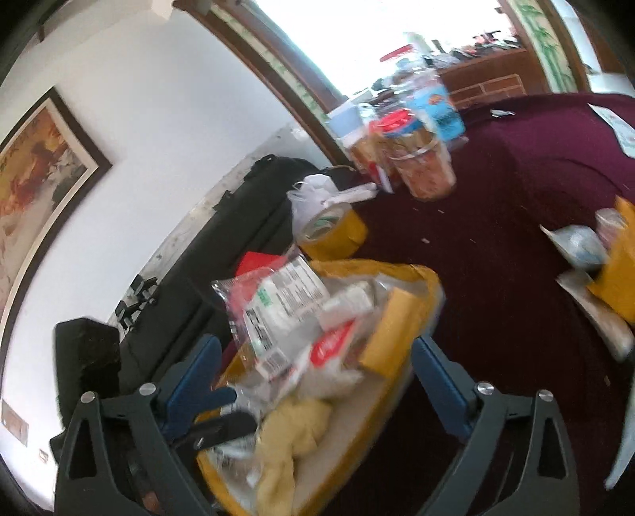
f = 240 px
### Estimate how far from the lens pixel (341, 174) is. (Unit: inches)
Maybe 52.4 in.

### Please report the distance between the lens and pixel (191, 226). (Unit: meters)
I'd estimate 1.291 m.

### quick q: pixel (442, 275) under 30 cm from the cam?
Yes

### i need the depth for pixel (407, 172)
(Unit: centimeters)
I'd estimate 32.2 cm.

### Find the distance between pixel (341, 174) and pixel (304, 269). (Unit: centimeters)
That's roughly 114.8 cm.

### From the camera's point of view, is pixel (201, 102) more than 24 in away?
Yes

